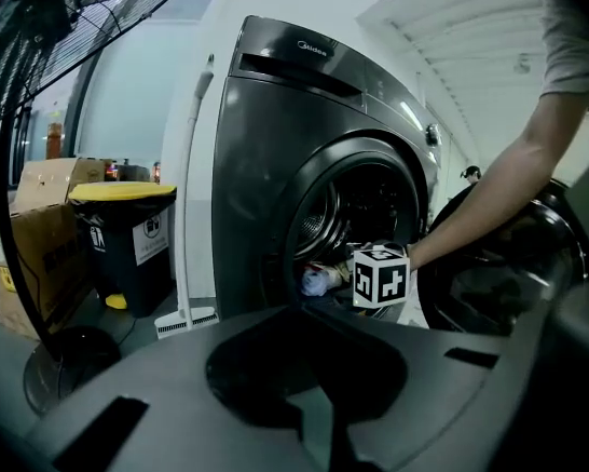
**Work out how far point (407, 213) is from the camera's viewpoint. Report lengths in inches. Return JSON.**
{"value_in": 15.8}

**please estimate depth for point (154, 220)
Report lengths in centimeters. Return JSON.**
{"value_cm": 56.7}

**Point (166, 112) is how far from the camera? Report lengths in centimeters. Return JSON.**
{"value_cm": 78.3}

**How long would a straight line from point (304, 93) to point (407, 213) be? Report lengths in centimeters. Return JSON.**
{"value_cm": 40.5}

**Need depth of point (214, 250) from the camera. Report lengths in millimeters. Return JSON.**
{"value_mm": 197}

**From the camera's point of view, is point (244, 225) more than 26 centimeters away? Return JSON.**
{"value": false}

